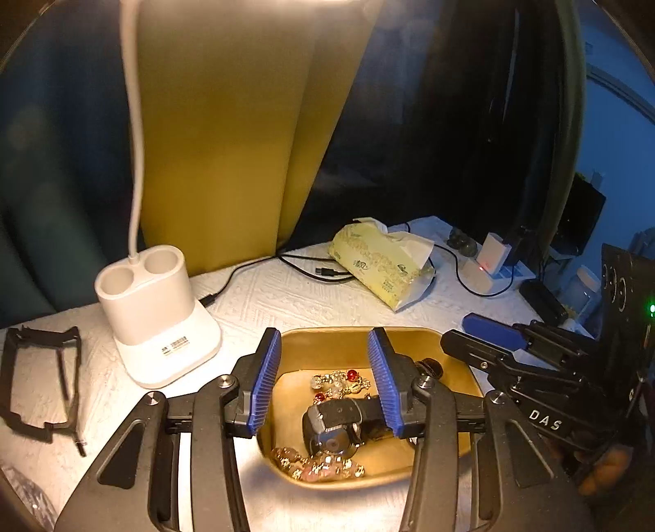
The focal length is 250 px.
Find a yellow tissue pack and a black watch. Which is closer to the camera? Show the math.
Yellow tissue pack: pixel (381, 266), depth ≈ 28.3 cm
Black watch: pixel (336, 426), depth ≈ 11.0 cm
Comparison: 11.0 < 28.3
Closer: black watch
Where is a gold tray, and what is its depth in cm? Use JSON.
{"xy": [414, 334], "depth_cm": 20.1}
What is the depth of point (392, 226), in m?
0.499
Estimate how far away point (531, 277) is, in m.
0.382
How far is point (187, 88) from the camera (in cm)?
14.6
